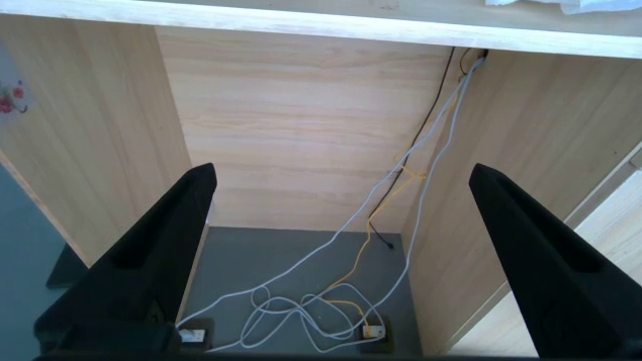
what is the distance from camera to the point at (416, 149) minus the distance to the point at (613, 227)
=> 527 mm
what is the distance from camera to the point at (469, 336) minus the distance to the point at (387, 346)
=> -247 mm
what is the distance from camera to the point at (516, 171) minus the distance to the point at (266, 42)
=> -159 mm
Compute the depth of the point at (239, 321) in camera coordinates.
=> 1065 mm
